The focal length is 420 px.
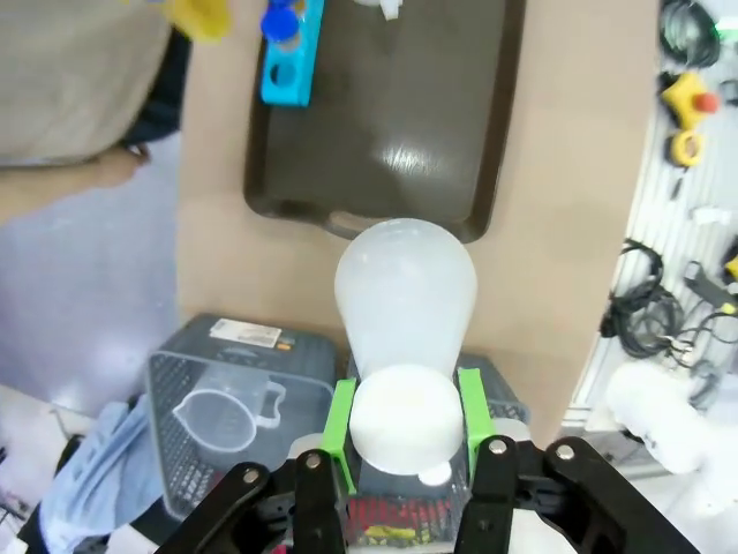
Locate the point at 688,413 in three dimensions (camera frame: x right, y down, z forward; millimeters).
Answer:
(545, 224, 549)

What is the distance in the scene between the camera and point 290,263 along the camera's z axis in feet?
1.696

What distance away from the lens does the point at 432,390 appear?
12.3cm

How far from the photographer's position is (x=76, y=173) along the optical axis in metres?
0.477

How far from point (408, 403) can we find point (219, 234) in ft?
1.445

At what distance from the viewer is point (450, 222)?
1.631 ft

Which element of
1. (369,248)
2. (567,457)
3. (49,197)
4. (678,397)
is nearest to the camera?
(567,457)

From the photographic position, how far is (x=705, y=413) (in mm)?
821

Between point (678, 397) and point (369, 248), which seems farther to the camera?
point (678, 397)

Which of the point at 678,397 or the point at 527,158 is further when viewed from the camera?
the point at 678,397

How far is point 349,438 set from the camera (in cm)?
12.1

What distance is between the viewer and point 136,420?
1361 mm

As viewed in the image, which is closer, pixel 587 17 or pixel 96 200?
pixel 587 17

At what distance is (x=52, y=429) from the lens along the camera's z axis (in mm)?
1775

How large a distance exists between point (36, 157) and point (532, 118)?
2.042 ft

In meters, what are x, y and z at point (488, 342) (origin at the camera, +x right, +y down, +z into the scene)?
(0.160, 0.081, 0.562)

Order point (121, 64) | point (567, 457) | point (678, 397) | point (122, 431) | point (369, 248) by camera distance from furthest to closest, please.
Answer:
point (122, 431) → point (678, 397) → point (121, 64) → point (369, 248) → point (567, 457)

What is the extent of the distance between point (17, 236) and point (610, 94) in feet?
7.021

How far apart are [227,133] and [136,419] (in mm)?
1360

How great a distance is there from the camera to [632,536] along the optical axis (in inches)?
2.48

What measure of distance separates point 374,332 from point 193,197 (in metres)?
0.409

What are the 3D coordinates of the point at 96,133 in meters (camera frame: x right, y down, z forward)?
(-0.368, -0.200, 0.447)

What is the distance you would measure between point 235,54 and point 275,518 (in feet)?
1.585
